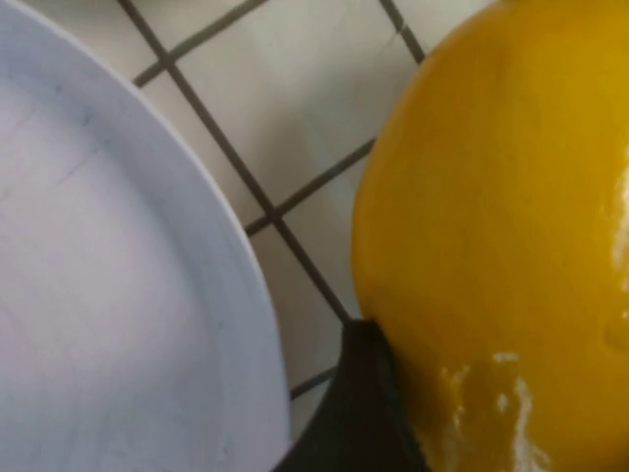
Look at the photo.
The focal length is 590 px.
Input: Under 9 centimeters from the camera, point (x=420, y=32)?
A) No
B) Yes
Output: A
